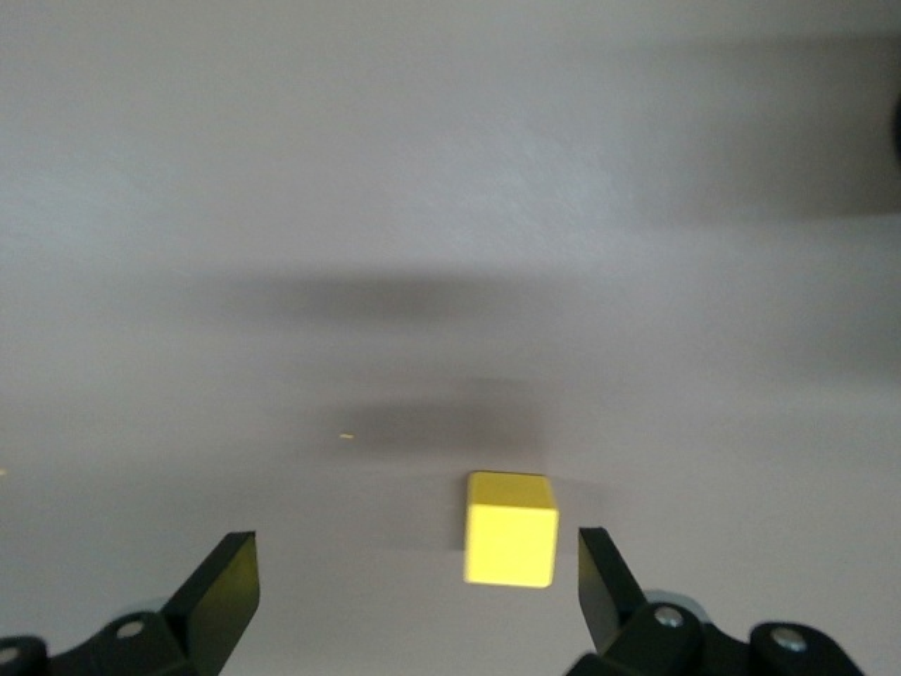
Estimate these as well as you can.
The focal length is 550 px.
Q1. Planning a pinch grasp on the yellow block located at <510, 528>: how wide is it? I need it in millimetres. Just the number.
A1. 53

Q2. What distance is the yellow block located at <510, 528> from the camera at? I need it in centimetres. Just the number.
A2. 31

